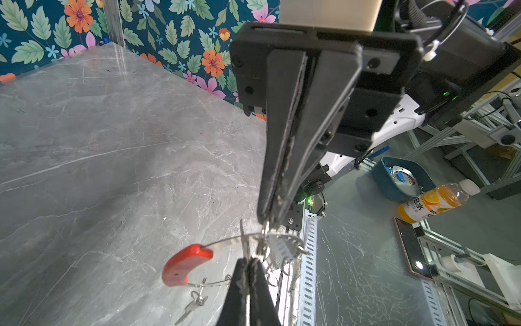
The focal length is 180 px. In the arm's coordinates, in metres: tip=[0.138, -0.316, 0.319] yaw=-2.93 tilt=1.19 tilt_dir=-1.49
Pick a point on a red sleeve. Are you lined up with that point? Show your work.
Red sleeve: pixel (186, 264)
Spot straight below the gripper: (193, 313)
Offset right in the image ≈ -0.030 m
Offset up in the image ≈ 0.011 m
Image right, in the arm's axes = (cos(yaw), sin(yaw)) = (cos(-2.93), sin(-2.93)) = (-0.978, -0.210)
Image up, in the arm's axes = (-sin(yaw), cos(yaw)) = (0.210, -0.978)
Move = offset right * image right + offset up * image up = -0.030 * (-0.978, -0.210) + 0.011 * (0.210, -0.978) = (0.032, -0.004) m
Target = tip + move = (0.138, -0.316) + (0.032, -0.004) = (0.170, -0.320) m
Distance to move = sqrt(0.032^2 + (-0.004)^2) = 0.032 m
Lined up (within 0.02 m)? 0.032 >= 0.02, so no
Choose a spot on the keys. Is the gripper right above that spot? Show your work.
Keys: pixel (194, 303)
Spot straight below the gripper: (193, 313)
Offset right in the image ≈ -0.001 m
Offset up in the image ≈ 0.014 m
Image right, in the arm's axes = (cos(yaw), sin(yaw)) = (cos(-2.93), sin(-2.93)) = (-0.978, -0.210)
Image up, in the arm's axes = (-sin(yaw), cos(yaw)) = (0.210, -0.978)
Move = offset right * image right + offset up * image up = -0.001 * (-0.978, -0.210) + 0.014 * (0.210, -0.978) = (0.004, -0.013) m
Target = tip + move = (0.138, -0.316) + (0.004, -0.013) = (0.142, -0.329) m
Distance to move = sqrt(0.004^2 + (-0.013)^2) = 0.014 m
Lined up (within 0.02 m)? 0.014 < 0.02, so yes
